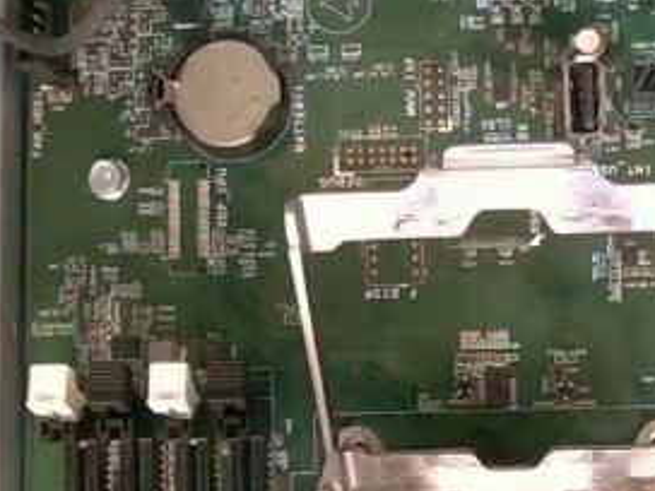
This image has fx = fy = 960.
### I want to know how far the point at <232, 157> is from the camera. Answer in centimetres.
18.6 cm.

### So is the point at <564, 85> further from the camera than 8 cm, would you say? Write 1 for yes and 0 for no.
1

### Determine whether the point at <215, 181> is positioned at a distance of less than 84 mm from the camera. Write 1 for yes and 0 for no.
0

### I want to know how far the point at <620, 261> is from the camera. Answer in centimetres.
17.1 cm.

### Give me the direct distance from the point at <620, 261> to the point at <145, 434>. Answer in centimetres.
9.2 cm.

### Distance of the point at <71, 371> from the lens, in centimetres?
16.9 cm.

